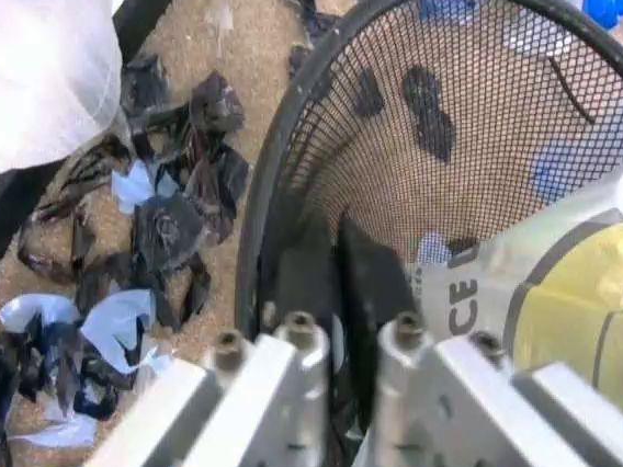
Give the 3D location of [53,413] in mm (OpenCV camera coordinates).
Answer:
(-221, 115, 292)

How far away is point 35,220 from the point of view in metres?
0.32

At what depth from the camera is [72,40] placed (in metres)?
0.12

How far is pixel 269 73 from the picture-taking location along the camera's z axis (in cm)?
43.5

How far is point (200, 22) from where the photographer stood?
423mm

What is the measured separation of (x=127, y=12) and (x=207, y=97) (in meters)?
0.10

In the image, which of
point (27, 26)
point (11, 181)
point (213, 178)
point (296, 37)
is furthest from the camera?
point (296, 37)

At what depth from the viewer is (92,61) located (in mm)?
135

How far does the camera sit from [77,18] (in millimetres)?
126

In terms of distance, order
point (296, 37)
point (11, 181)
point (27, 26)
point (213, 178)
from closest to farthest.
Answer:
point (27, 26), point (11, 181), point (213, 178), point (296, 37)

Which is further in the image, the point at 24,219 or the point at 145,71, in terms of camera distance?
the point at 145,71

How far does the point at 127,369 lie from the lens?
29.9cm

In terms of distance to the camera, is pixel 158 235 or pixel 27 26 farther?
pixel 158 235

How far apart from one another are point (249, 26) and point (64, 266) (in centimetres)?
29.2

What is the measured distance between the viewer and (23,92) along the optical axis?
0.389 feet

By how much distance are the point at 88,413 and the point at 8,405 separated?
0.06 meters

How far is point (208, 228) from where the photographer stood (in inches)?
14.21

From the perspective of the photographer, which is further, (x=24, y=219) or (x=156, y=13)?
(x=156, y=13)

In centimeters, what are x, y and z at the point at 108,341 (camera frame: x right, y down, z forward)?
(-17.7, 7.0, 30.1)

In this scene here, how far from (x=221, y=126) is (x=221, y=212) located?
0.07m

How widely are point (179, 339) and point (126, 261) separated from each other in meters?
0.07

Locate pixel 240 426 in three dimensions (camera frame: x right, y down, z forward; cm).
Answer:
(-1.3, 2.6, 6.2)

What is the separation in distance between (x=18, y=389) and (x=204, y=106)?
0.26 metres
